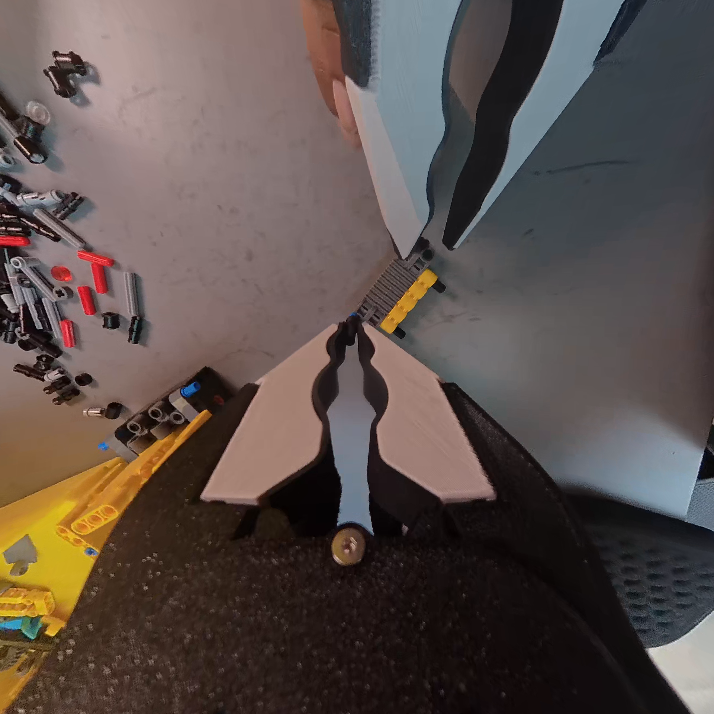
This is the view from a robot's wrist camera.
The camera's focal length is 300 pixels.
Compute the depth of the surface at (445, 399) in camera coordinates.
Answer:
Depth: 9.0 centimetres.
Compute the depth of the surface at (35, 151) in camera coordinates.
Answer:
Depth: 13.7 centimetres.
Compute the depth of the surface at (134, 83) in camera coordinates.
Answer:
Depth: 13.2 centimetres.
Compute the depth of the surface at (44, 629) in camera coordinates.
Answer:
Depth: 26.7 centimetres.
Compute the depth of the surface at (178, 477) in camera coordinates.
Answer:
Depth: 6.7 centimetres.
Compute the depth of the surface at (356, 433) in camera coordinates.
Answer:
Depth: 20.0 centimetres.
